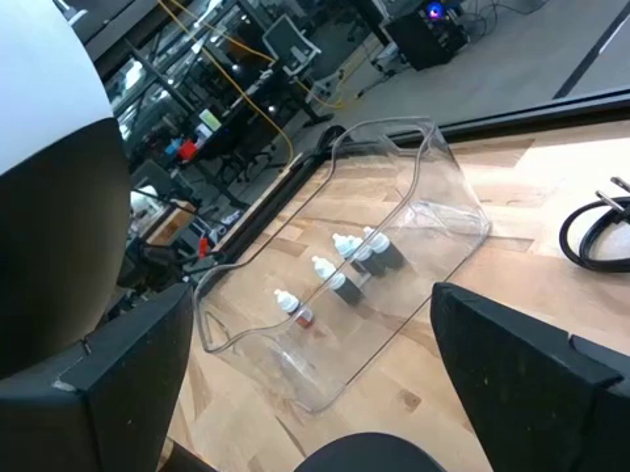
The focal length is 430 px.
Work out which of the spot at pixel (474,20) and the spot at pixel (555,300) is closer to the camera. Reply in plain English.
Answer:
Of the spot at pixel (474,20) and the spot at pixel (555,300), nearest the camera position is the spot at pixel (555,300).
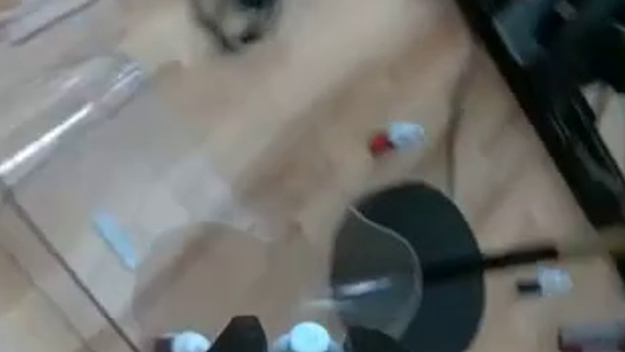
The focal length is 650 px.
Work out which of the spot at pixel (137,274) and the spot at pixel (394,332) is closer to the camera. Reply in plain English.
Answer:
Of the spot at pixel (137,274) and the spot at pixel (394,332), nearest the camera position is the spot at pixel (137,274).
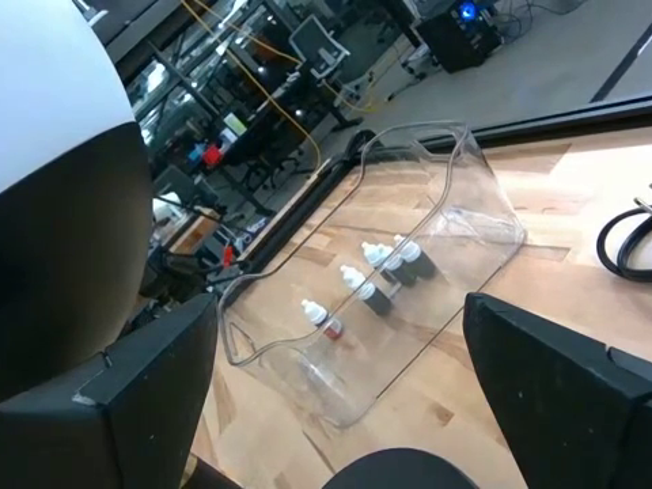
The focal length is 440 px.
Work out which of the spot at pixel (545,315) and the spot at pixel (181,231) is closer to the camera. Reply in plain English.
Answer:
Of the spot at pixel (545,315) and the spot at pixel (181,231), nearest the camera position is the spot at pixel (545,315).
